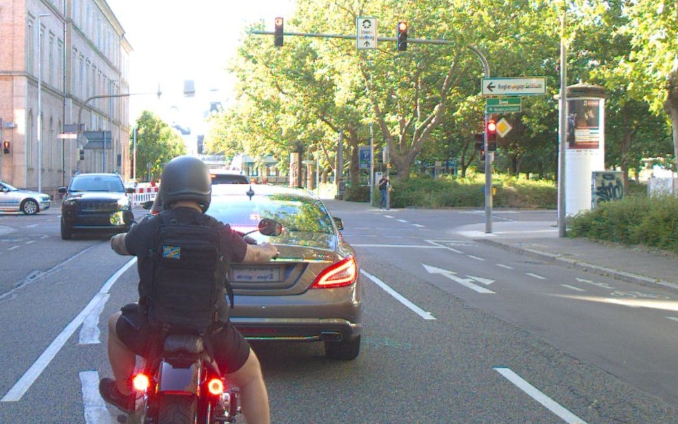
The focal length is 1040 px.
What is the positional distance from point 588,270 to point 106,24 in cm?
6382

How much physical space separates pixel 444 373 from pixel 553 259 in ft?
46.3

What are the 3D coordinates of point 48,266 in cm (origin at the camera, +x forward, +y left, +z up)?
(1814, 514, -92)

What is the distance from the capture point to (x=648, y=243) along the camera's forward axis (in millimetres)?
22327

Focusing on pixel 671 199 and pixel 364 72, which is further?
pixel 364 72

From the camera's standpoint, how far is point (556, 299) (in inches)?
562

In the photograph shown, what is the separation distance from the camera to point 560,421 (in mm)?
6946

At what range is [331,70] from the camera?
60.8 m

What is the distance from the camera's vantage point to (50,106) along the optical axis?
177 ft

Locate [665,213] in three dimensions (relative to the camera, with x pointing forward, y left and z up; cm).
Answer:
(2171, -653, -3)

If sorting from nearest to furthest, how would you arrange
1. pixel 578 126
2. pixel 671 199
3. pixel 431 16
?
pixel 671 199 < pixel 578 126 < pixel 431 16

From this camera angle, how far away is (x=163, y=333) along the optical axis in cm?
490

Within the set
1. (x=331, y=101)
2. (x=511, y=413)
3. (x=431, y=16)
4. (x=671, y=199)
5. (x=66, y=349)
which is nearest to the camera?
(x=511, y=413)

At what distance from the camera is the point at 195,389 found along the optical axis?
4.48 metres

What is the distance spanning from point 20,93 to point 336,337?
4167 cm

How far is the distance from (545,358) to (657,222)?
1357 centimetres

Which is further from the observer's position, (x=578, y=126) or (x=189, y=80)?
(x=189, y=80)

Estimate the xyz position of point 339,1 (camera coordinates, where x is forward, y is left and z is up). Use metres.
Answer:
(53.06, -0.02, 10.21)

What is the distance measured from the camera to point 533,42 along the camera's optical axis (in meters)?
52.0

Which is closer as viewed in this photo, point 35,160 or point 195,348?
point 195,348

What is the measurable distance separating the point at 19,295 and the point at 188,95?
38508 millimetres

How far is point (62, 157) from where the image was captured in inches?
2303

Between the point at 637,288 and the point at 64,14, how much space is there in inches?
1915
